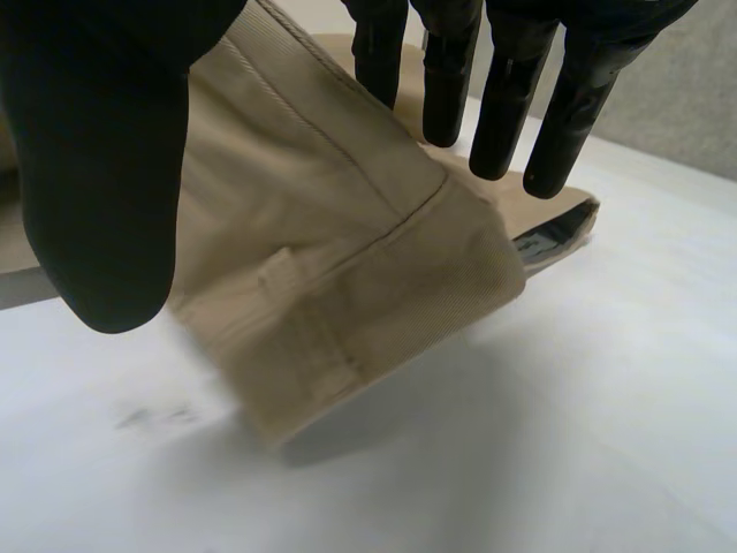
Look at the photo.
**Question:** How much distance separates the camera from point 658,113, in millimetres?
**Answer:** 592 millimetres

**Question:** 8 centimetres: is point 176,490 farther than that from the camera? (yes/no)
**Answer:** Yes

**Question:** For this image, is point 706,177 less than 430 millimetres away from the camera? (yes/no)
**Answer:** No

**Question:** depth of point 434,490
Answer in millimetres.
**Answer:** 175 millimetres

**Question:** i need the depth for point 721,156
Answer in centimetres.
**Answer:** 55.3 centimetres

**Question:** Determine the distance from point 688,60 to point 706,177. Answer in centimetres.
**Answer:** 14.7 centimetres

